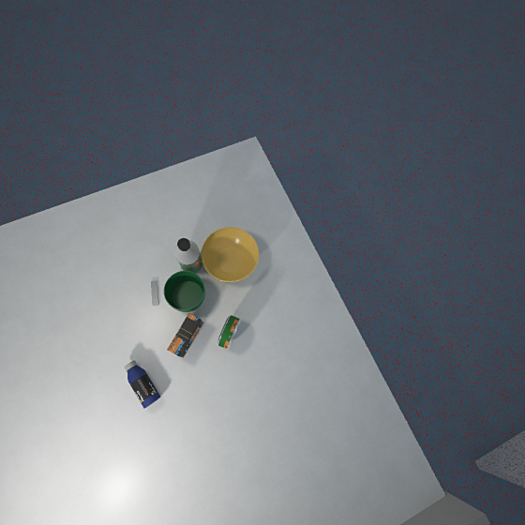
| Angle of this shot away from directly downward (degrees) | 18 degrees |
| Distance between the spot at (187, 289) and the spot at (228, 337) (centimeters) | 20.0 centimeters |
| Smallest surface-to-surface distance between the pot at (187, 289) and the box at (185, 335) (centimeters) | 0.8 centimeters |
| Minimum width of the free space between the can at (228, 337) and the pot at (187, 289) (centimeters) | 7.9 centimeters |
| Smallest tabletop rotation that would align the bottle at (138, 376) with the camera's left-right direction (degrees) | 55 degrees |
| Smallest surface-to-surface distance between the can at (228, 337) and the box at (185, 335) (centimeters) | 6.0 centimeters |
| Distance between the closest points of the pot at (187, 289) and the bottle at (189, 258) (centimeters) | 0.9 centimeters |
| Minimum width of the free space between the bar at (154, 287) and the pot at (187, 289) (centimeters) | 3.6 centimeters |
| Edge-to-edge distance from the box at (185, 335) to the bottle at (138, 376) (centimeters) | 7.8 centimeters |
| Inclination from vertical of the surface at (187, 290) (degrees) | 90 degrees |
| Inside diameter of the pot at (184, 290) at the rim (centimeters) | 10.1 centimeters |
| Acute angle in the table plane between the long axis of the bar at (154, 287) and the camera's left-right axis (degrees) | 82 degrees |
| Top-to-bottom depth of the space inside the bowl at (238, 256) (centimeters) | 5.5 centimeters |
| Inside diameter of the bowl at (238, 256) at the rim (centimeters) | 15.4 centimeters |
